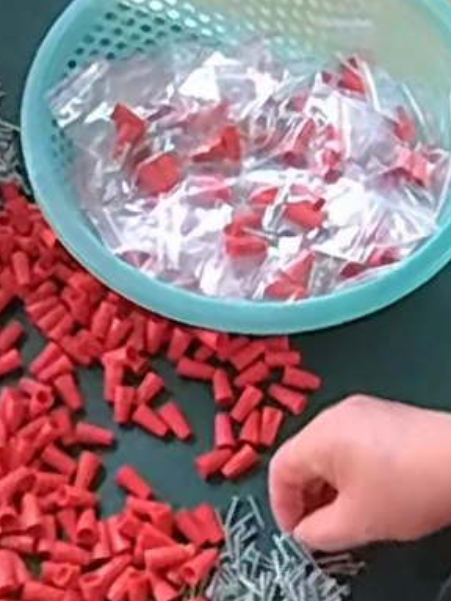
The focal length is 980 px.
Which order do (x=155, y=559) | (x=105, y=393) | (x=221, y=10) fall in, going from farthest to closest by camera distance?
(x=221, y=10)
(x=105, y=393)
(x=155, y=559)

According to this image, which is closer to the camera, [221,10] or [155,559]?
[155,559]

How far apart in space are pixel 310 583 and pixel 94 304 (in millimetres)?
217

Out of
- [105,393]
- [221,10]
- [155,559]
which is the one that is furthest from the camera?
[221,10]

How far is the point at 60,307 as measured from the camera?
62.4cm

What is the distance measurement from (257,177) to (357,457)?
0.19 m

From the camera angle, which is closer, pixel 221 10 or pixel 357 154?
pixel 357 154

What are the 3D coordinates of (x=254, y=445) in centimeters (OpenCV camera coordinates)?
(1.7, 8.6, 58.1)

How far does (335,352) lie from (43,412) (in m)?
0.18

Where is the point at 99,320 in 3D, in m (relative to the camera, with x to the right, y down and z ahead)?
(-0.079, 0.012, 0.618)

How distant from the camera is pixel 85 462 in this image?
579 millimetres

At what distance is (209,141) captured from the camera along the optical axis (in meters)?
0.60

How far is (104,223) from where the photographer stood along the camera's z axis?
57.9cm

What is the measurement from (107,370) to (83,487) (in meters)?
0.07

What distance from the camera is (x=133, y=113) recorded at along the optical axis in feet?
1.99

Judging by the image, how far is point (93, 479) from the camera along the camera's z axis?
1.894 feet

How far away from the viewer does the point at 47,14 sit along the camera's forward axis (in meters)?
0.74

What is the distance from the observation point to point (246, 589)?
21.46 inches

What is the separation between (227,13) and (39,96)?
6.55 inches

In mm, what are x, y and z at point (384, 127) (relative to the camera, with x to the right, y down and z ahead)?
(99, -108, 610)

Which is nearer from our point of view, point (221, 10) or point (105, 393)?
point (105, 393)

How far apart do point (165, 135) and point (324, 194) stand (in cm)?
11.1

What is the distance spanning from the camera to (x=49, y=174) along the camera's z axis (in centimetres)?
56.1
